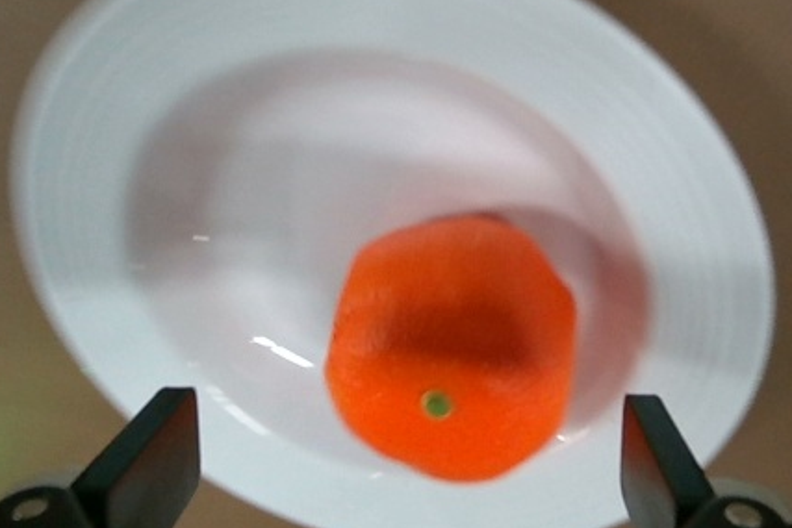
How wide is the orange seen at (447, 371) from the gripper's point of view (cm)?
Something like 6.5cm.
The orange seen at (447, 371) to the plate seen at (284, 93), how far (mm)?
Roughly 85mm.
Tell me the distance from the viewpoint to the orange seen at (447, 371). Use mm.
Somewhere near 179mm.
